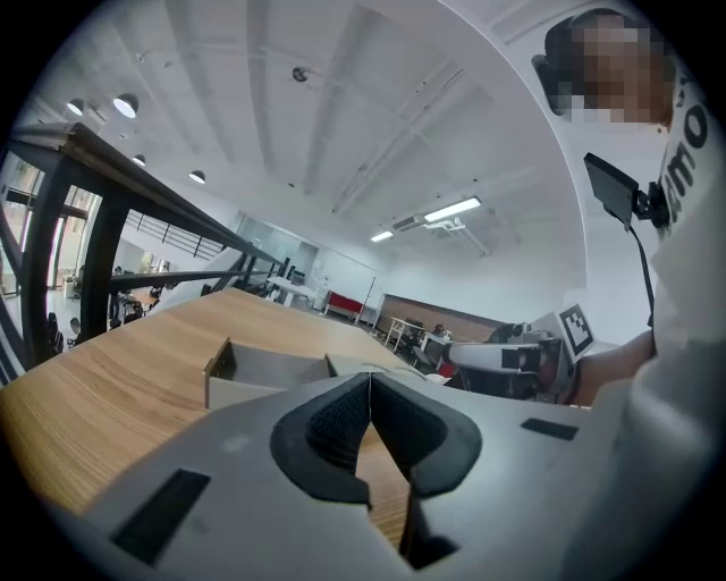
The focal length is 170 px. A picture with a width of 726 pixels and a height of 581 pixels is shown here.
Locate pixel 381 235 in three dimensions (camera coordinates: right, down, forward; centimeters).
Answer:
(40.8, -143.6, 437.9)

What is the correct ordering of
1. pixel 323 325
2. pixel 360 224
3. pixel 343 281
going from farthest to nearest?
1. pixel 343 281
2. pixel 360 224
3. pixel 323 325

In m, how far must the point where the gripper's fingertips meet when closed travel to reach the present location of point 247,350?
0.250

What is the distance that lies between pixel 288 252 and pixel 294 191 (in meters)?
2.164

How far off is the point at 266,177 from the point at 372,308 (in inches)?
184.35

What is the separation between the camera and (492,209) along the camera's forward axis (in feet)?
8.320

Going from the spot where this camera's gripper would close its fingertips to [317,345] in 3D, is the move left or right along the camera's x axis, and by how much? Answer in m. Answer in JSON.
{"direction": "left", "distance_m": 0.171}

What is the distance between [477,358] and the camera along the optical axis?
15.7 centimetres

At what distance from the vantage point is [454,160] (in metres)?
2.052

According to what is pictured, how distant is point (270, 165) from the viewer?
2817mm

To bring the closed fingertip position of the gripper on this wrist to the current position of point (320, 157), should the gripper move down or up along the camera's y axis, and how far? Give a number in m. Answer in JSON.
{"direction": "up", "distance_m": 2.454}

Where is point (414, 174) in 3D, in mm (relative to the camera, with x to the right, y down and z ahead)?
(839, -2012, 2588)

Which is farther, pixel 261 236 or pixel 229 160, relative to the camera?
pixel 261 236

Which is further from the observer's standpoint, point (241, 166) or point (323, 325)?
point (241, 166)

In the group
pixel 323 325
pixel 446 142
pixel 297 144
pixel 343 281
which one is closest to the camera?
pixel 323 325

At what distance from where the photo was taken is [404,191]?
3042 mm

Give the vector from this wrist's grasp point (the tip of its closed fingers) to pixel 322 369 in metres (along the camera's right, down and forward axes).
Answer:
(-0.090, 0.096, 0.190)

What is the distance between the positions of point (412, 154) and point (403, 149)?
6.70 inches

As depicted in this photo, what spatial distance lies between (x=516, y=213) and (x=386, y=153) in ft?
8.157

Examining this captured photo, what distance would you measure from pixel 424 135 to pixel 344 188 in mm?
1953

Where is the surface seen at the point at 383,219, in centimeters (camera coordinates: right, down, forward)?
(44.6, -177.0, 411.0)

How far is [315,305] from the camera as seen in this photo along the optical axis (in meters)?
4.801

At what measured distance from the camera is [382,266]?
568.9 centimetres

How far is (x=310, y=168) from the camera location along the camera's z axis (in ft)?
9.464

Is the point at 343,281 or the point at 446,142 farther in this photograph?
the point at 343,281

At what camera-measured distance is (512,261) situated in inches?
100.22

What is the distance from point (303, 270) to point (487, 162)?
5398mm
